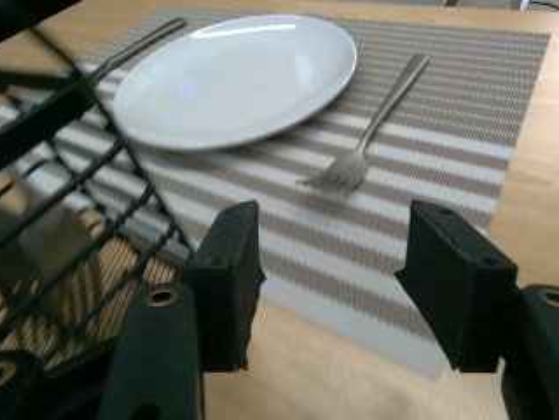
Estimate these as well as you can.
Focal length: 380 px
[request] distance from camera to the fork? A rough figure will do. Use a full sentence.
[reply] From the viewpoint of this photo, the fork is 25 cm away.
